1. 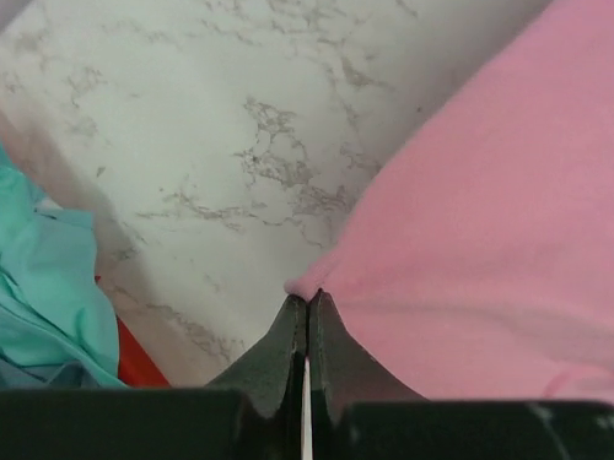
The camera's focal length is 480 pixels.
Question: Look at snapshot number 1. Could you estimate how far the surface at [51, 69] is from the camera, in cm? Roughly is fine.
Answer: 46 cm

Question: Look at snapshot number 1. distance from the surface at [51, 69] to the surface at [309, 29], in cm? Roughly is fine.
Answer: 25 cm

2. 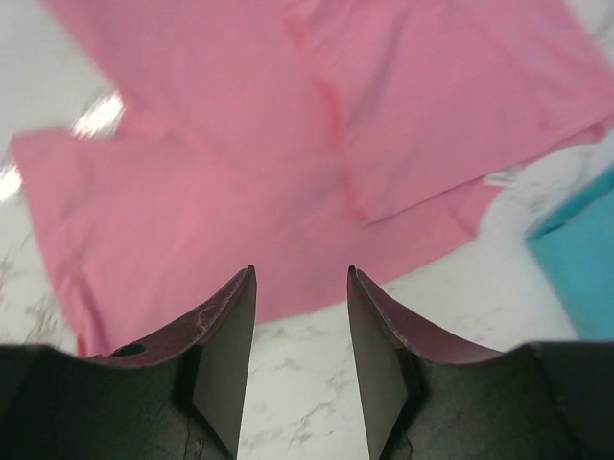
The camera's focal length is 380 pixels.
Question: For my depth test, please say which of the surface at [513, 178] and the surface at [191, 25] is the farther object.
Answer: The surface at [513, 178]

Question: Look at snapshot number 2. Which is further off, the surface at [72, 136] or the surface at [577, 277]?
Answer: The surface at [577, 277]

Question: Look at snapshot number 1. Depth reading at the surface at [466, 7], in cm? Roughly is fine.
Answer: 41 cm

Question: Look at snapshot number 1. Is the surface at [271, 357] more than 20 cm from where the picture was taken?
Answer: No

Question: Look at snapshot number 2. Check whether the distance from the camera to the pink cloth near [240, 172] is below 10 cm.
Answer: No

